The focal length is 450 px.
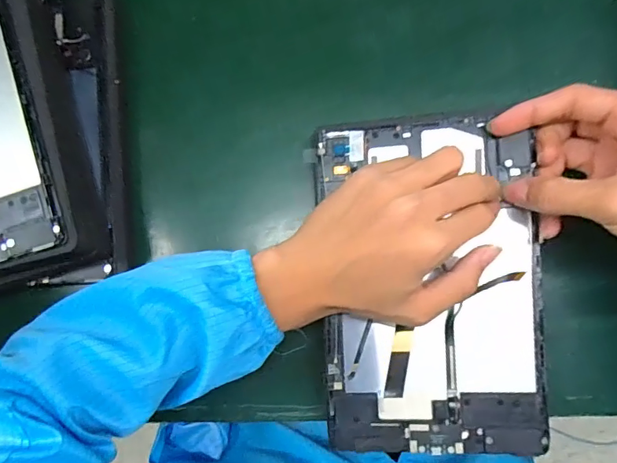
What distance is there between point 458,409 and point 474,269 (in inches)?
4.17

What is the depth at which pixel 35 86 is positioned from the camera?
0.317 m

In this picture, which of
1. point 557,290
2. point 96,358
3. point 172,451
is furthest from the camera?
point 172,451

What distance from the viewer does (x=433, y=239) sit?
277 millimetres

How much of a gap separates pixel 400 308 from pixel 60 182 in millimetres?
250

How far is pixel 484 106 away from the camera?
414 mm

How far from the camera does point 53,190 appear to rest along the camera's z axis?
30.5 cm

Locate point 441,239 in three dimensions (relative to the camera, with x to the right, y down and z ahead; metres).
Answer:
(0.075, 0.007, 0.279)

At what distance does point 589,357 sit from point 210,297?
28.9 centimetres

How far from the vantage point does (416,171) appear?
0.981 feet

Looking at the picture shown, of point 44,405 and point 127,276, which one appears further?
point 127,276

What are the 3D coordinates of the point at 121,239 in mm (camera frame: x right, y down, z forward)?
(-154, 7, 357)

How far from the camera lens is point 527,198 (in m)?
0.334

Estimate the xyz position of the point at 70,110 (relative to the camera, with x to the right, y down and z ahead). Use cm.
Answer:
(-18.8, -9.4, 34.8)

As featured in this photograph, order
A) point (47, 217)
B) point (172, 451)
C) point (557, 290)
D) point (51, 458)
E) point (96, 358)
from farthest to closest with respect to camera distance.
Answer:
point (172, 451) → point (557, 290) → point (47, 217) → point (96, 358) → point (51, 458)

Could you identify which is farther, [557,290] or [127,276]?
[557,290]

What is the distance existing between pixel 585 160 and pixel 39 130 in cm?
38.2

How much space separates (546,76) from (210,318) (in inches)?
12.65

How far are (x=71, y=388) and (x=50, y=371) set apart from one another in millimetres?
17

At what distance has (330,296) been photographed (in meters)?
0.306

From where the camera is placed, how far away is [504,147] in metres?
0.355

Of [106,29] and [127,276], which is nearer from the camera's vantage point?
[127,276]

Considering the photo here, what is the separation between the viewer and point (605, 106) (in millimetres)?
321
